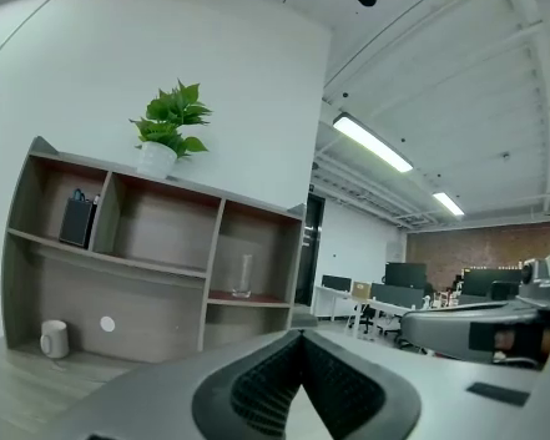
**Which lies at a shorter distance from the camera: pixel column 475, row 261 or the potted plant at column 170, row 120?**
the potted plant at column 170, row 120

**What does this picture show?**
A robot gripper points toward a desktop shelf unit holding a few small items, with an office of desks and monitors in the background.

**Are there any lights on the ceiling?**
Yes, there are.

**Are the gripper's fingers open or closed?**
They look closed.

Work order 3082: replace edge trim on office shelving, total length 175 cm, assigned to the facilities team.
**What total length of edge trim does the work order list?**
175 cm

